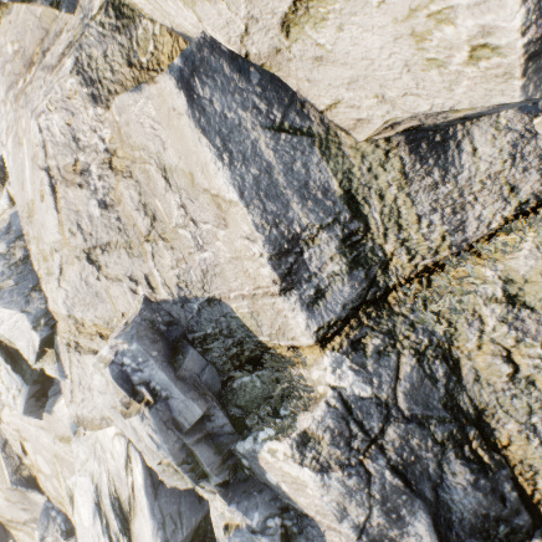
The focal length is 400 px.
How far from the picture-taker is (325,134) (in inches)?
253

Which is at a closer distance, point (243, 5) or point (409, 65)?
point (409, 65)

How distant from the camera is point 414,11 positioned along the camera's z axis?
4.14m

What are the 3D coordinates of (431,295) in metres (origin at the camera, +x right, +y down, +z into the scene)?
(2.54, 0.38, 6.82)

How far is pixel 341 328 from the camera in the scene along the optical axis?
23.3 feet

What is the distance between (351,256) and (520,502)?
16.3 feet

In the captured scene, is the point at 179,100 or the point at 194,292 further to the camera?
the point at 194,292

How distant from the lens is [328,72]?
18.2ft

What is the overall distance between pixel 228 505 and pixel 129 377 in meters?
3.41

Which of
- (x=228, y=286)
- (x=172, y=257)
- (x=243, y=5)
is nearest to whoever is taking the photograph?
(x=243, y=5)

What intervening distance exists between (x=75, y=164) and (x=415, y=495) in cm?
951

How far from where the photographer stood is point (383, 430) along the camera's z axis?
7269mm

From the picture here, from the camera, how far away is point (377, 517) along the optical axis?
7.56 m

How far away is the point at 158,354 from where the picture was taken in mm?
7995

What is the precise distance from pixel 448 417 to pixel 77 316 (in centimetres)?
864

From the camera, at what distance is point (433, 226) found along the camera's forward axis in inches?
254

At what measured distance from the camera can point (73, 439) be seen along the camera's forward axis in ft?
38.2

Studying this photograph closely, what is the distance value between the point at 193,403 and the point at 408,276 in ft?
15.5

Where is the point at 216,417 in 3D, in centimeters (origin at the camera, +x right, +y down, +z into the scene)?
(-120, 312, 854)

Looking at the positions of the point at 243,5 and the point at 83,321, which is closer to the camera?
the point at 243,5

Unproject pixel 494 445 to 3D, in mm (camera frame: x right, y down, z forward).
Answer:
(3647, 2896, 7268)

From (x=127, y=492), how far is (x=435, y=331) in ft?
28.5

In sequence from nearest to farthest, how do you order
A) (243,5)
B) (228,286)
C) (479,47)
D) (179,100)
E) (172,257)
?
(479,47) < (243,5) < (179,100) < (228,286) < (172,257)
